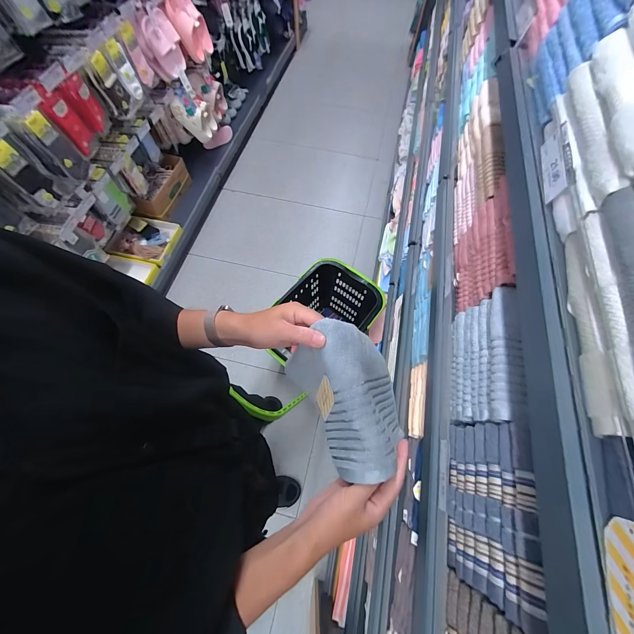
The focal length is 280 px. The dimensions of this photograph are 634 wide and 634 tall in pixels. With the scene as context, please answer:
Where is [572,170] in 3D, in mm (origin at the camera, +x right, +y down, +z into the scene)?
(291, -166, 315)

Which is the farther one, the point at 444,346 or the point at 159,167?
the point at 159,167

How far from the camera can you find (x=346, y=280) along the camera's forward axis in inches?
52.53

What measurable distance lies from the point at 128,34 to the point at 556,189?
166.8 centimetres

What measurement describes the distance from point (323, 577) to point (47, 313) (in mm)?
1407

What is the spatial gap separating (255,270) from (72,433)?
1596 mm

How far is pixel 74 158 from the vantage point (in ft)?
3.30

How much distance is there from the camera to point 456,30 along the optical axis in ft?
3.70

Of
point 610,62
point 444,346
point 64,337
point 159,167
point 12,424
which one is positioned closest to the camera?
point 12,424

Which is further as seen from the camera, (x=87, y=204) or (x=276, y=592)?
(x=87, y=204)

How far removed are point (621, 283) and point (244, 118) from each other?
8.567ft

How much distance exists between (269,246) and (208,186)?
575 mm

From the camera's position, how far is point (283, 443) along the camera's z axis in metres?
1.31

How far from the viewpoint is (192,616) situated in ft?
0.80

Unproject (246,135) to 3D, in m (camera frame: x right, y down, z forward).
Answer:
(-0.557, -1.434, 2.190)

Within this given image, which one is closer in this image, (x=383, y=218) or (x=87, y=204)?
(x=87, y=204)

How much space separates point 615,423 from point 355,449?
22.7 cm

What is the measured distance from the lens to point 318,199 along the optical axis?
2221 mm

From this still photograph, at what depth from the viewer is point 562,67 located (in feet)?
1.27

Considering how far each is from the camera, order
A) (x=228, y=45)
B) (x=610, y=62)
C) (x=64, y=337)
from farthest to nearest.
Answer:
(x=228, y=45), (x=610, y=62), (x=64, y=337)

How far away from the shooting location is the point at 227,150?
1.98 m

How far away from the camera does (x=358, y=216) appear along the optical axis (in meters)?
1.96

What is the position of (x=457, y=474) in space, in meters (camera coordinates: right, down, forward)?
(0.213, 0.237, 0.419)
